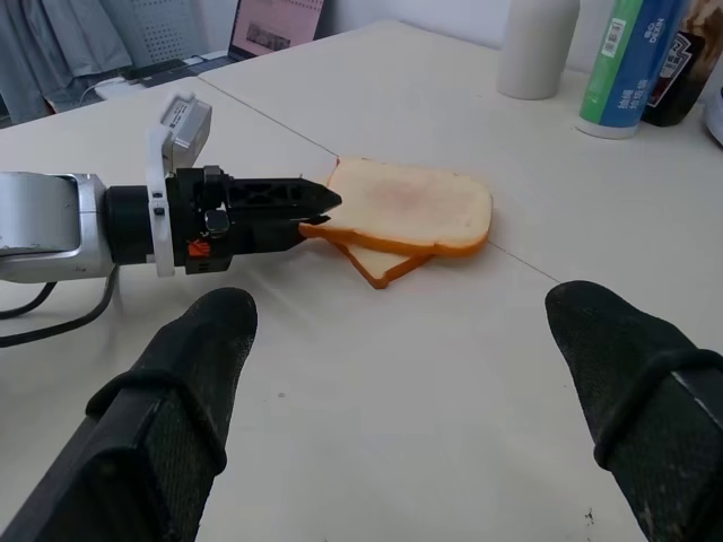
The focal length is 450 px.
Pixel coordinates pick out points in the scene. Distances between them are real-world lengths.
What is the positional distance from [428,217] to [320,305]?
0.112 meters

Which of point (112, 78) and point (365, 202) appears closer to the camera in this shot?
point (365, 202)

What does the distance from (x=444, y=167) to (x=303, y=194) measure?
192 mm

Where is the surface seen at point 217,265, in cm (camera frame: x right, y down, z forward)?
(-8.5, -0.4, 27.3)

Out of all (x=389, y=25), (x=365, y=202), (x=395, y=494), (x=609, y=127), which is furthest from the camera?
(x=389, y=25)

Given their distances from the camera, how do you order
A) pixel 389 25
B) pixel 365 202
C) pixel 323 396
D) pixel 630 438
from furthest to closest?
1. pixel 389 25
2. pixel 365 202
3. pixel 323 396
4. pixel 630 438

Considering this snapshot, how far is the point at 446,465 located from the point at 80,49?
4.229 feet

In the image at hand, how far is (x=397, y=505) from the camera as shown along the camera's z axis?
200 millimetres

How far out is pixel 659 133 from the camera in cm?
45.6

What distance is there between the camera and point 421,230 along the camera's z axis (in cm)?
33.1

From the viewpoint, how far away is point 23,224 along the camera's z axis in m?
0.221

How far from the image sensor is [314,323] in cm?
28.3

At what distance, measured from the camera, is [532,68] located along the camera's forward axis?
0.503 meters

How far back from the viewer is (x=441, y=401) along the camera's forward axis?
0.787 feet

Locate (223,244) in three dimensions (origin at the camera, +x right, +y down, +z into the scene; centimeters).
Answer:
(-7.8, -1.7, 26.3)

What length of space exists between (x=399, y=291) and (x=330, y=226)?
0.071m

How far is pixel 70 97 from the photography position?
1.149 metres

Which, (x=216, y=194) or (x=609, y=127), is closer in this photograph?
(x=216, y=194)

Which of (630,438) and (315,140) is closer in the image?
(630,438)

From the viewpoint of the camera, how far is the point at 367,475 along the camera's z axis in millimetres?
211

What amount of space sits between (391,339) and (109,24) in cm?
123.3

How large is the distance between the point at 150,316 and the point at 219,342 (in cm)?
23.4

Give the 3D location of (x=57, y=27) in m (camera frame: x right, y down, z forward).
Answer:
(-0.709, -0.581, 1.051)
